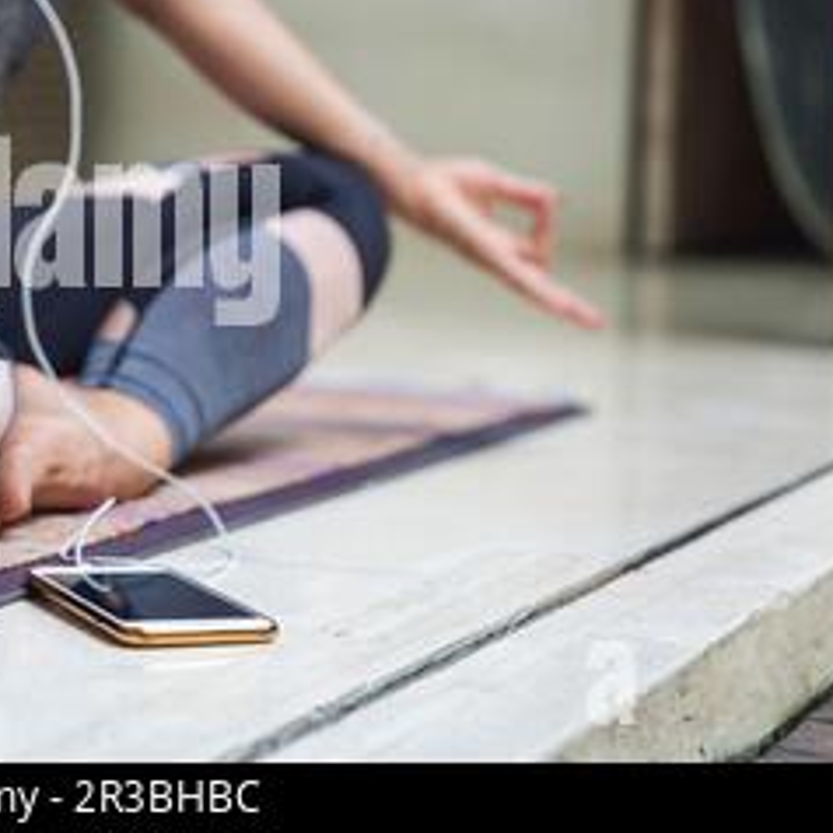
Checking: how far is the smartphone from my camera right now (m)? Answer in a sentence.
The smartphone appears at a camera distance of 1.98 m.

